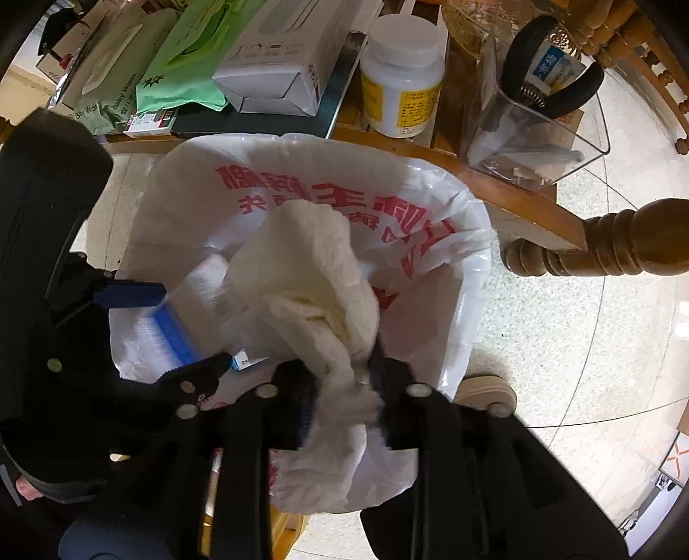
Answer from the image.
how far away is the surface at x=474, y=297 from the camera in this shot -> I'd estimate 0.119 m.
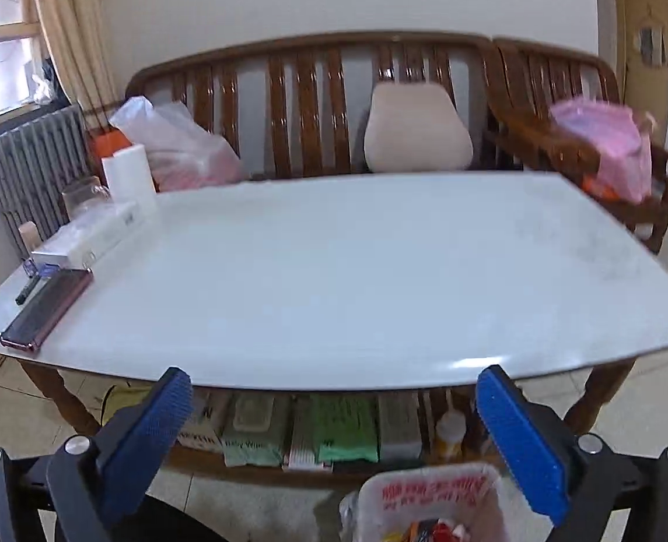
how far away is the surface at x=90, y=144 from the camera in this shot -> I'd estimate 1.178 m.
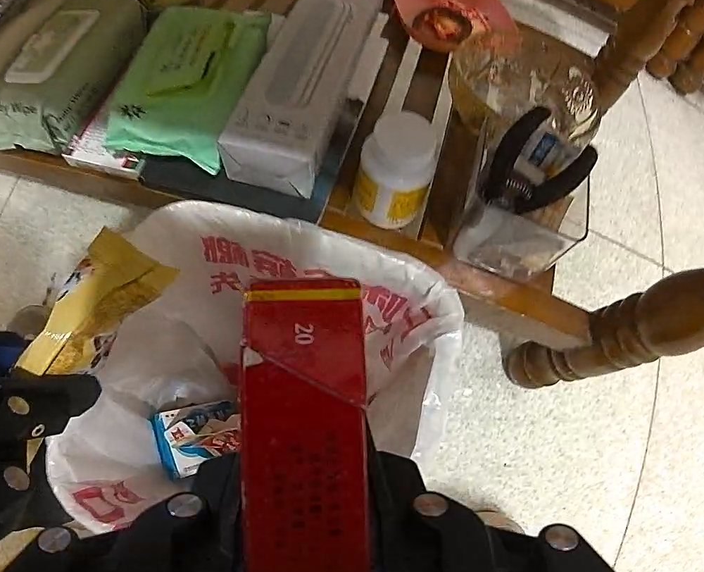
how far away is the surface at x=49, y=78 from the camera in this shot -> I'd estimate 0.267 m.
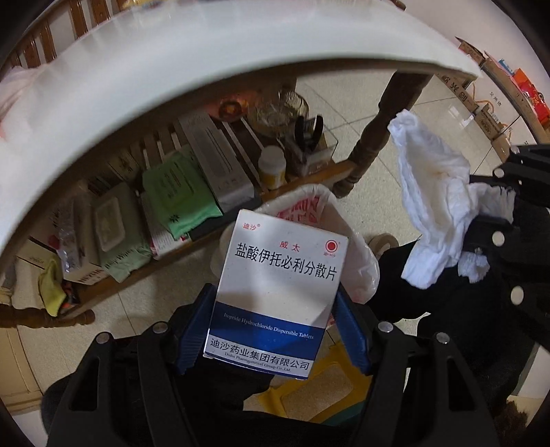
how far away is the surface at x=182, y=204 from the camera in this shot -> I'd estimate 0.341 m.
